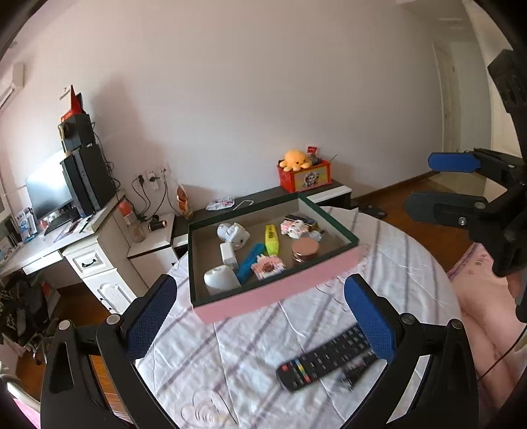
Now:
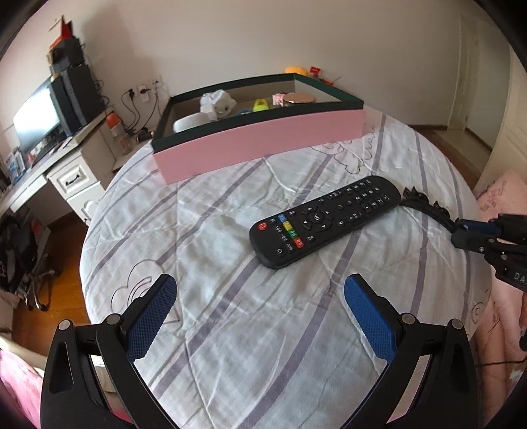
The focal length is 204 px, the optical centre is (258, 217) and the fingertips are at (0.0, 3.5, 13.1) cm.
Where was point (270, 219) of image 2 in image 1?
[289, 362]
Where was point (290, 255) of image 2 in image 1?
[302, 385]
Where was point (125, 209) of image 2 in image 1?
[173, 344]
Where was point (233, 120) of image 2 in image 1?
[254, 282]
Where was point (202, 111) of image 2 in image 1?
[223, 255]
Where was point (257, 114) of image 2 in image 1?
[272, 277]
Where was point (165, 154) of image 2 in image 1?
[203, 309]
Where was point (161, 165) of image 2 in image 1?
[200, 315]
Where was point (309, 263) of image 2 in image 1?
[314, 387]
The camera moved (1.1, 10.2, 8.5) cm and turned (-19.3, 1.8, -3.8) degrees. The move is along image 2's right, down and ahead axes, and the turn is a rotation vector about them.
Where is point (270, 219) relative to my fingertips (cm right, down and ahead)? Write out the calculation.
Same point in image 1: (289, 362)
Lens distortion: too large to triangulate
Depth ≈ 16.3 cm
Right of the camera = (x − centre x) × depth ÷ focal length = (270 − 258) × 16.3 ÷ 204 = 1.0 cm
Down from the camera = (y − centre y) × depth ÷ focal length = (219 − 217) × 16.3 ÷ 204 = 0.2 cm
From the fingertips = (right, down, depth) − fingertips = (1.0, 0.2, 16.3) − (0.0, 3.5, 13.1) = (1.0, -3.3, 3.2) cm
Between the fingers? no
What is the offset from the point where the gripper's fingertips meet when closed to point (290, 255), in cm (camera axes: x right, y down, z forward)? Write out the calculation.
Same point in image 1: (302, 385)
Lens distortion: too large to triangulate
Depth ≈ 13.9 cm
Right of the camera = (x − centre x) × depth ÷ focal length = (290 − 258) × 13.9 ÷ 204 = 2.2 cm
Down from the camera = (y − centre y) × depth ÷ focal length = (255 − 217) × 13.9 ÷ 204 = 2.6 cm
From the fingertips = (right, down, depth) − fingertips = (2.2, 2.6, 13.9) − (0.0, 3.5, 13.1) = (2.2, -0.9, 0.8) cm
Between the fingers? maybe
